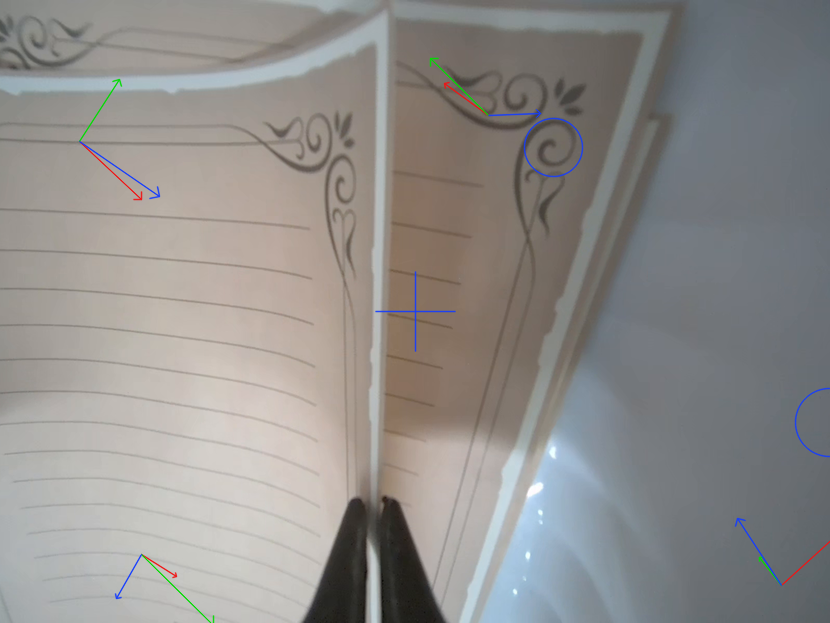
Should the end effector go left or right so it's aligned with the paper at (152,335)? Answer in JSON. {"result": "left"}
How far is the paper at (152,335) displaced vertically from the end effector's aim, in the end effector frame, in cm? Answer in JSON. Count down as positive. {"down_cm": -3.2}
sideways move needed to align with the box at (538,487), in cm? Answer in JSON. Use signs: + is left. {"left_cm": -5.0}
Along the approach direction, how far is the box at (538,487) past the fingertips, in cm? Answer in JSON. {"result_cm": 1.1}
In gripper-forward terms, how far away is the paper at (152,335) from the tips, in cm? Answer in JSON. {"result_cm": 3.5}
